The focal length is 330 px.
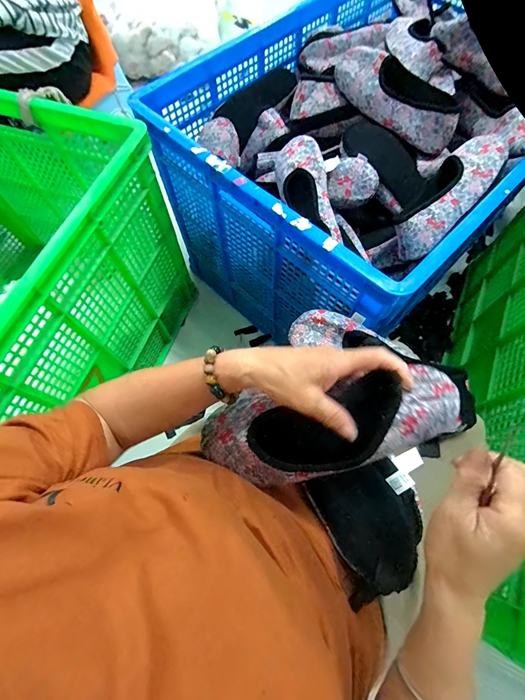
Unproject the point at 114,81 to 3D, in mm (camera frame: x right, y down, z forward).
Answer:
(-519, -939, 1149)

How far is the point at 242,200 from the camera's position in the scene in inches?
22.94

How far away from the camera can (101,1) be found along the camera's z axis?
1346mm

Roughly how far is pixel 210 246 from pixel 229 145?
235 mm

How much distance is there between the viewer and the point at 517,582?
1.364ft

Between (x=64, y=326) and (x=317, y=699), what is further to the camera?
(x=64, y=326)

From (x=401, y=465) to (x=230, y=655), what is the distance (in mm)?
272

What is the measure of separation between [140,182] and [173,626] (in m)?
0.688

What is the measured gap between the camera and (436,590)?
0.781 ft

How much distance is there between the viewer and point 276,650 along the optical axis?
20.7 centimetres

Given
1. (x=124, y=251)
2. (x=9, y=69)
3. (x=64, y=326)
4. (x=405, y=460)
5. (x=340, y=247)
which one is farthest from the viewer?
(x=9, y=69)

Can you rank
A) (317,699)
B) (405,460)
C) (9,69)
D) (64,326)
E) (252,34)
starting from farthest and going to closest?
(9,69) > (252,34) > (64,326) > (405,460) > (317,699)

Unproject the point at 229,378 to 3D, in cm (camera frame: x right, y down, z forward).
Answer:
(-3.0, 2.5, 29.6)

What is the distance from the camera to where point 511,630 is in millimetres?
395

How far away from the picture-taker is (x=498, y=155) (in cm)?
57.4

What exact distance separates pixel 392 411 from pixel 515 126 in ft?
2.168

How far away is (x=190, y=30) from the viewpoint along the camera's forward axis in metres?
1.509

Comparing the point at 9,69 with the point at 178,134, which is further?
the point at 9,69

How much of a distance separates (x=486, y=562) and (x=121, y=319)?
72.8 centimetres

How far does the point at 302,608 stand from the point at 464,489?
15.2 cm

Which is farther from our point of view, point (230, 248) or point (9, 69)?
point (9, 69)

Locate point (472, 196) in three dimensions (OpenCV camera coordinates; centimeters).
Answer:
(36.5, -26.8, 57.2)

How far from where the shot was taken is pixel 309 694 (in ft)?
0.649
